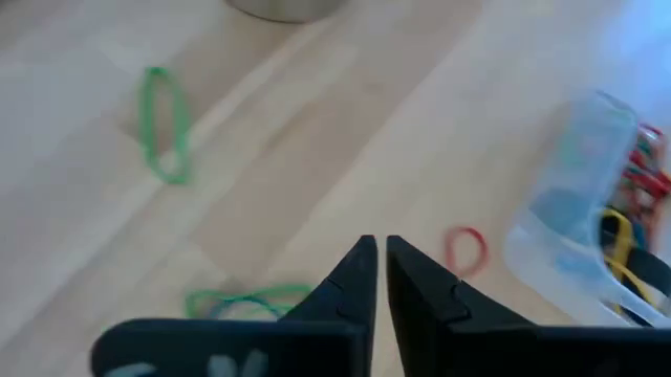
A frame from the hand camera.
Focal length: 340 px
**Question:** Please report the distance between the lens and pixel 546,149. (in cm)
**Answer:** Roughly 26.5 cm.

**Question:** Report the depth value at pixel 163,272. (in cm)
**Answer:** 19.5 cm or so.

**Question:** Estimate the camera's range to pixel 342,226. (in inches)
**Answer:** Its depth is about 8.7 in.

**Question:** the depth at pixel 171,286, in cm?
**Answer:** I'd say 19.4 cm.

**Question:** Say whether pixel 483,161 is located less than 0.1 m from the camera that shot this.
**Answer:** no

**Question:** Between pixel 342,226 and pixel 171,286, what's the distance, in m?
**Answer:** I'd say 0.107 m.

